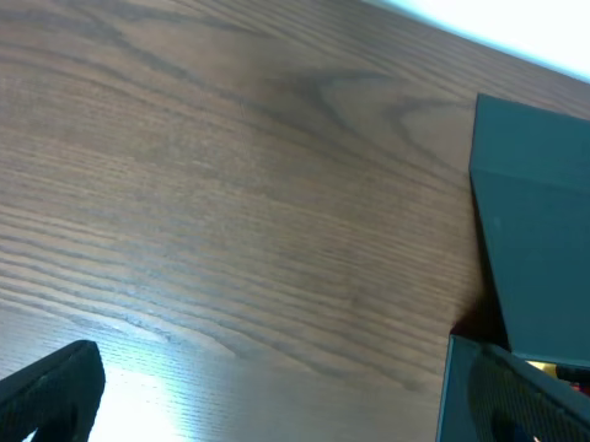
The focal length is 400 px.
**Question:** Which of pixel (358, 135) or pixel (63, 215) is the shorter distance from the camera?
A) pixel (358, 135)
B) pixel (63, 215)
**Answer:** B

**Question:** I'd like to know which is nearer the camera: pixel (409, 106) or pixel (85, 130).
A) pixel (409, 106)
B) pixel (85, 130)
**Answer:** B

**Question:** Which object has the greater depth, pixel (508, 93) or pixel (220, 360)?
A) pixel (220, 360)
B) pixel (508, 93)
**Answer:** B

